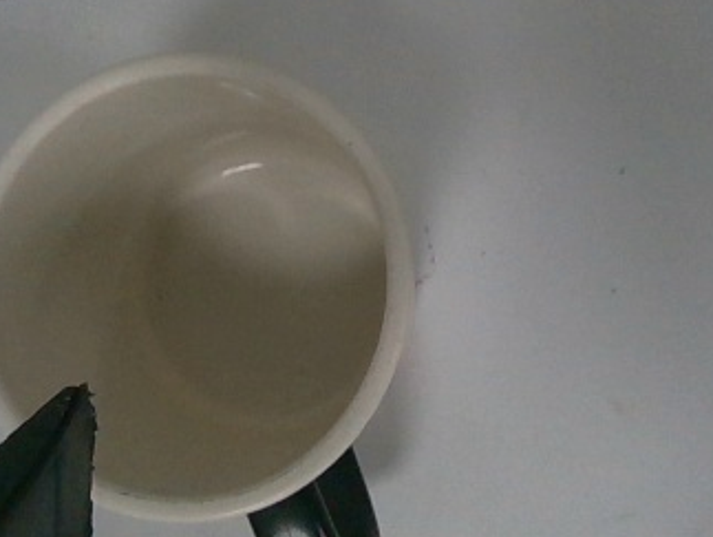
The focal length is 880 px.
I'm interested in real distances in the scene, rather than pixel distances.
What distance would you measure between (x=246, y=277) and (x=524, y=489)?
0.327 ft

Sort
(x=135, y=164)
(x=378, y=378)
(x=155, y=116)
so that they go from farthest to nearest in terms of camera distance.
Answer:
1. (x=135, y=164)
2. (x=155, y=116)
3. (x=378, y=378)

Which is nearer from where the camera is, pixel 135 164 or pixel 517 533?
pixel 135 164

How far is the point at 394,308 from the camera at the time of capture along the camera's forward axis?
17.5cm

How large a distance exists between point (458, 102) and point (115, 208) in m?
0.103

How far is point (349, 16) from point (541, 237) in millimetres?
88

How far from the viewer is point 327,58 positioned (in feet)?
0.861

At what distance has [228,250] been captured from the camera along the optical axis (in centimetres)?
26.3

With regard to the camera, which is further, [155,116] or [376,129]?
[376,129]

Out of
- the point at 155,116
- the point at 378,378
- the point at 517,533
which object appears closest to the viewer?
the point at 378,378

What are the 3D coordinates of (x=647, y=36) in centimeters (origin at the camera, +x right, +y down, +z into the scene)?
(8.5, -6.8, 25.3)

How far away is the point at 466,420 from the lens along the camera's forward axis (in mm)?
254

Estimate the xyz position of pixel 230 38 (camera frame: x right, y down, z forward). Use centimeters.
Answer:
(-3.9, -7.1, 26.6)

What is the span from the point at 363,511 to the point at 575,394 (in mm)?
75

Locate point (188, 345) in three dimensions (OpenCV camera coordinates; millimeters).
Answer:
(-50, 22, 262)

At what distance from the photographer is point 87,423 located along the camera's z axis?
0.328ft

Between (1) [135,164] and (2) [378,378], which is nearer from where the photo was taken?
(2) [378,378]

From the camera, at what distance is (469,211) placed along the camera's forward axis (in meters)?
0.256

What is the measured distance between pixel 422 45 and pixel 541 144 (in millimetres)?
46

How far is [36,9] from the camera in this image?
27.4 cm

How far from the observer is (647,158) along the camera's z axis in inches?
9.90

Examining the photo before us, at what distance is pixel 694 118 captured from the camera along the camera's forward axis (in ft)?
0.821

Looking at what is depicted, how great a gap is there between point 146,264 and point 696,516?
17.0 centimetres
